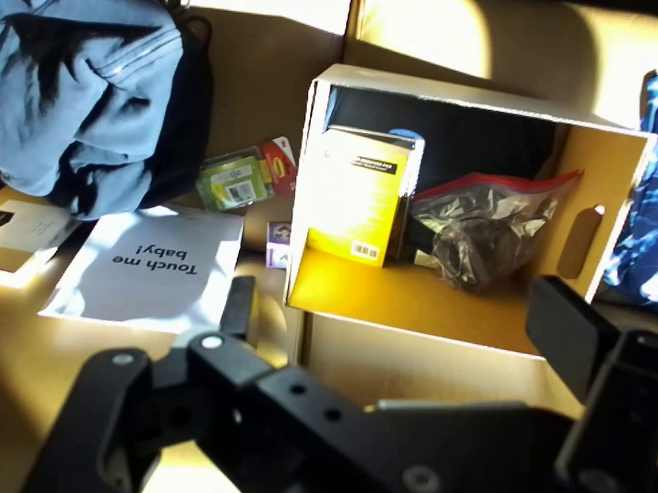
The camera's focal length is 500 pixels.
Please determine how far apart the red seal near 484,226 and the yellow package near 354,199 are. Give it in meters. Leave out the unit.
0.217
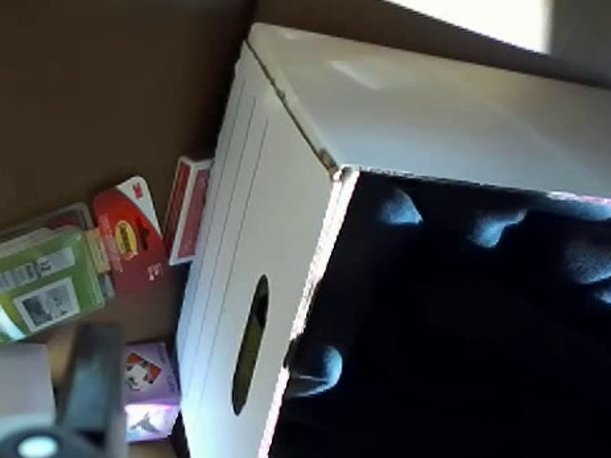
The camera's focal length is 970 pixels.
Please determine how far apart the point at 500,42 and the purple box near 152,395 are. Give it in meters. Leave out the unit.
0.406
